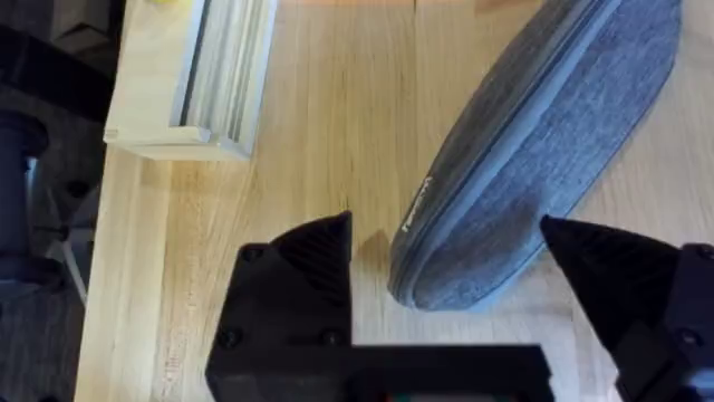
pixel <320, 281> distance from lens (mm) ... 126
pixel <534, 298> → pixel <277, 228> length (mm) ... 197
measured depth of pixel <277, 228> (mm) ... 333
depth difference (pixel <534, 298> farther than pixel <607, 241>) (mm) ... 107
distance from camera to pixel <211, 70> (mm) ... 334
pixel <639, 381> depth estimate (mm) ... 115
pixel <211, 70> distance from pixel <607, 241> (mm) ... 306
